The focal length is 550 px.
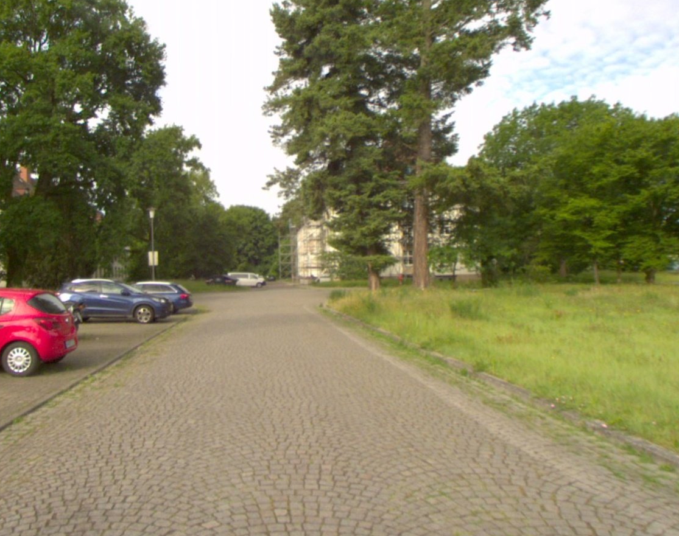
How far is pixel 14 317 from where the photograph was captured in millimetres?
8523

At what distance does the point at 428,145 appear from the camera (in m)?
31.6

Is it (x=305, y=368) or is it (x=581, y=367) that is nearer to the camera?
(x=581, y=367)

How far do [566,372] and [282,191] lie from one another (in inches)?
1113

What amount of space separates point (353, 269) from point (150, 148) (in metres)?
27.7

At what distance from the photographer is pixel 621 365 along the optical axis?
31.0ft

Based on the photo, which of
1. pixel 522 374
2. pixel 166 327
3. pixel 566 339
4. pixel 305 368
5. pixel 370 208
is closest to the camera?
pixel 522 374

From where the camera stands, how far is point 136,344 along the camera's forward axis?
13.8 metres

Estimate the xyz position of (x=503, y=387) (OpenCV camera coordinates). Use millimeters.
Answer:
(2166, 1661, 8082)

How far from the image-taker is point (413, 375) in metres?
9.53

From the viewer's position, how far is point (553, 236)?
42.4 meters

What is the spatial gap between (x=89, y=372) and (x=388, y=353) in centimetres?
629

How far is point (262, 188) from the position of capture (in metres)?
36.2

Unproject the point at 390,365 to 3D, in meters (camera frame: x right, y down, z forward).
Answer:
(0.81, 1.79, 10.35)

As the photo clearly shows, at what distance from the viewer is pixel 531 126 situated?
55.3 metres

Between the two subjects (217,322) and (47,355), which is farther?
(217,322)

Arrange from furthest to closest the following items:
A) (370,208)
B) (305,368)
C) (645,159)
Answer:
(645,159) > (370,208) > (305,368)

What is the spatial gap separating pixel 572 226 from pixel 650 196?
19.3 feet

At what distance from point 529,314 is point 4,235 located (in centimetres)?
3120

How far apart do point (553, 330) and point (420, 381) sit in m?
6.78

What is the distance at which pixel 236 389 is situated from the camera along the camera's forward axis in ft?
25.8

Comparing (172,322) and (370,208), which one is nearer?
(172,322)

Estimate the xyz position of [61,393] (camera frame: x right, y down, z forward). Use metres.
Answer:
(-4.28, 1.92, 7.85)
